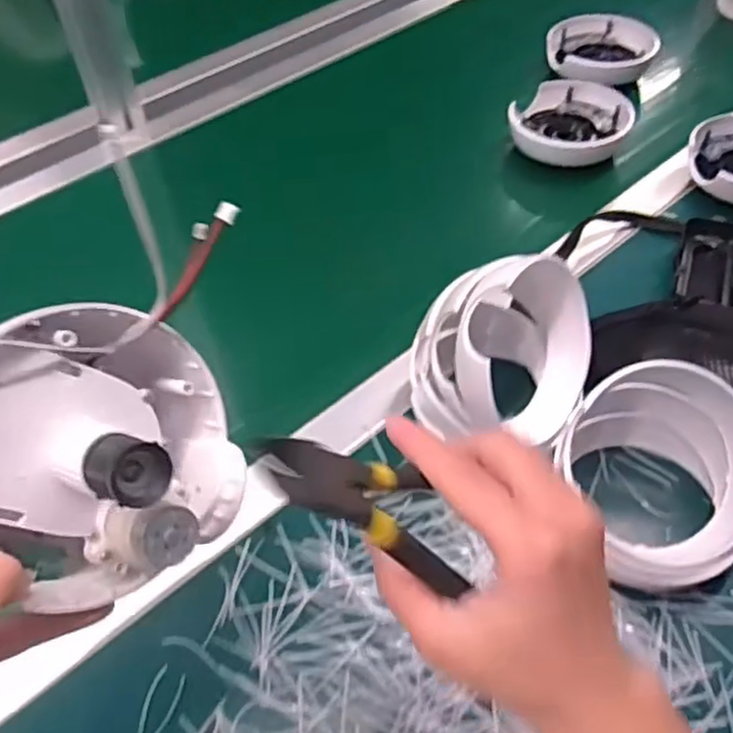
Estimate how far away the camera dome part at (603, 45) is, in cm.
80.1
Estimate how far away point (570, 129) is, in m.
0.70
